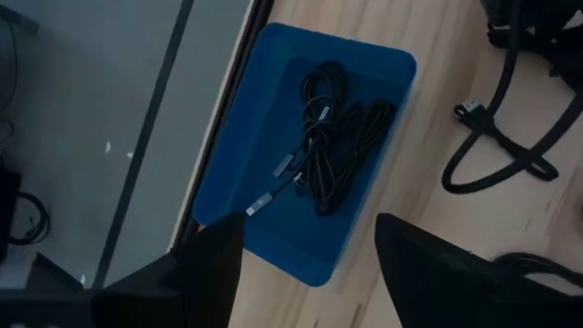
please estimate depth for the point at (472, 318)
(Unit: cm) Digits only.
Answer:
6.2
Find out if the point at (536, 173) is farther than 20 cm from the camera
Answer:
yes
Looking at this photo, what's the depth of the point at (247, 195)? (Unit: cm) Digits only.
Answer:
44.7
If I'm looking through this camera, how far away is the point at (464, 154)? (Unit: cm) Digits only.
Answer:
35.3
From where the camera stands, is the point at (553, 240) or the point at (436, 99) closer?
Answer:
point at (553, 240)
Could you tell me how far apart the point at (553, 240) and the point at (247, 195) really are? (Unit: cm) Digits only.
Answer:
34.2
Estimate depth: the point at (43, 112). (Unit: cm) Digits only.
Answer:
205.0
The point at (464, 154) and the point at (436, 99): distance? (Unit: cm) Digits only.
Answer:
6.9
